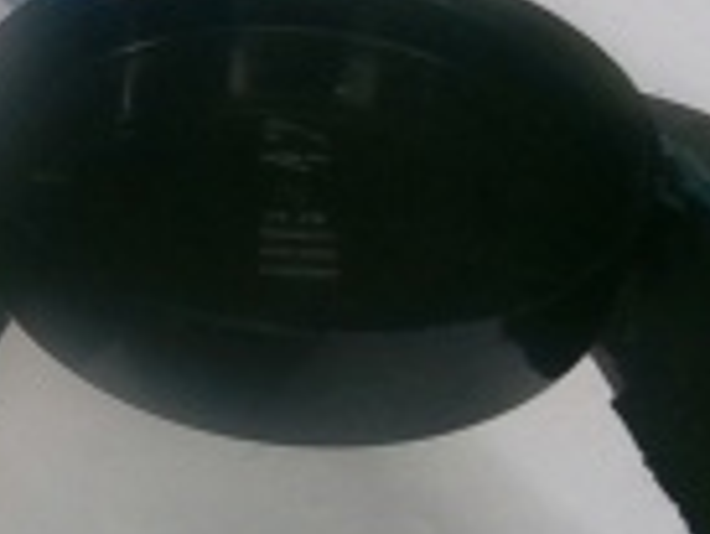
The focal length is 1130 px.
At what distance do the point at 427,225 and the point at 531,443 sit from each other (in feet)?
0.405

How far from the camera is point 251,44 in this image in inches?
3.72

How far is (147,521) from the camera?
0.572ft

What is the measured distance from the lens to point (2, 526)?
16.7 cm

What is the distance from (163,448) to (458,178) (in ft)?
0.347

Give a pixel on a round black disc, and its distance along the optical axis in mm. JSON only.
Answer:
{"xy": [292, 194], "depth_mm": 89}

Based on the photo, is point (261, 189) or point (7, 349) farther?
point (7, 349)

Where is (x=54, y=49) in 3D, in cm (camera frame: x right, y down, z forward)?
(-2.4, -1.8, 8.8)

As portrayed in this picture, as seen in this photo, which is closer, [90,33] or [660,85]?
[90,33]

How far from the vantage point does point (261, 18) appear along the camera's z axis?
3.70 inches

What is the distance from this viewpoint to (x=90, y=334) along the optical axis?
0.071m

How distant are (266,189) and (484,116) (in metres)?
0.019

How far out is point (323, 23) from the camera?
0.311 feet

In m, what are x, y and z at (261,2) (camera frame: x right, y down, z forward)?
(-0.008, -0.022, 0.093)

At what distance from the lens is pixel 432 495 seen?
0.633 feet

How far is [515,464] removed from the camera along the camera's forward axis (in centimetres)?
20.1
